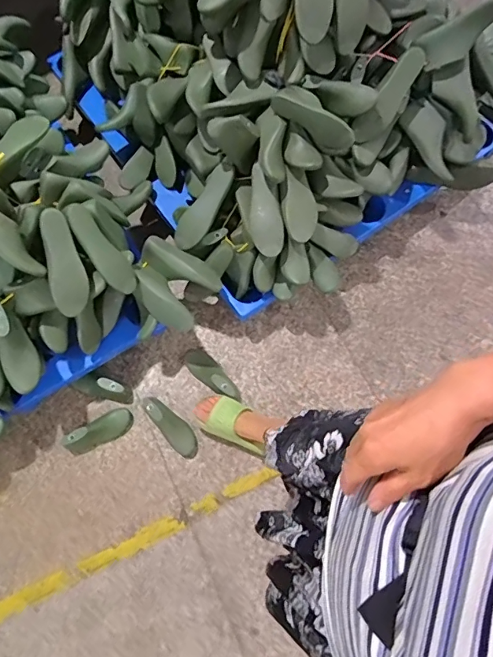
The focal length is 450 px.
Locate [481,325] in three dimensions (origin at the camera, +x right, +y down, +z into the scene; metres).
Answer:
(0.654, -0.009, 1.312)

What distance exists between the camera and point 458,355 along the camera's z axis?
4.257 ft

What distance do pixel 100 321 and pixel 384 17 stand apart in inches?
39.82

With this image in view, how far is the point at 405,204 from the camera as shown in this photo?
4.326ft

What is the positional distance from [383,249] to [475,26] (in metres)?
0.58

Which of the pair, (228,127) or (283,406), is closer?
(228,127)

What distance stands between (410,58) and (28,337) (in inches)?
43.72

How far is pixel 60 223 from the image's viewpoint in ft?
3.01

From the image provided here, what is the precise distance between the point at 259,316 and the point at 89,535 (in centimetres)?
72.5

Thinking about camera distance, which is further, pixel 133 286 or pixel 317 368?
pixel 317 368

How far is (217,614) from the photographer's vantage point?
42.21 inches

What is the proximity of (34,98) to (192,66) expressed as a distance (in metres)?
0.47

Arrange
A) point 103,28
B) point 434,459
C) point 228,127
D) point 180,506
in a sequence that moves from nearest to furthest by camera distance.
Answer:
point 434,459
point 228,127
point 180,506
point 103,28

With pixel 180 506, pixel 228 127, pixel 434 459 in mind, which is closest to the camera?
pixel 434 459

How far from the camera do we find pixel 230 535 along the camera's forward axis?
3.681 feet

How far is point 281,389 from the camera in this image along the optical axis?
1242 mm

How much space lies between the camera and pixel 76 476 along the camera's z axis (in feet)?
3.76

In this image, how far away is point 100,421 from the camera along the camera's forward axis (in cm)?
118.7

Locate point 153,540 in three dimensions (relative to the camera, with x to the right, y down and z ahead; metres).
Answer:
(-0.232, 0.523, 1.109)

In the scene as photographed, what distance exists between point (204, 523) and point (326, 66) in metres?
1.13

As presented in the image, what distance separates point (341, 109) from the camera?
1.06 meters

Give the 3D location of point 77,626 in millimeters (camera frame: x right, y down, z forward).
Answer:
(-393, 692, 1037)

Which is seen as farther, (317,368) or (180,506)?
(317,368)
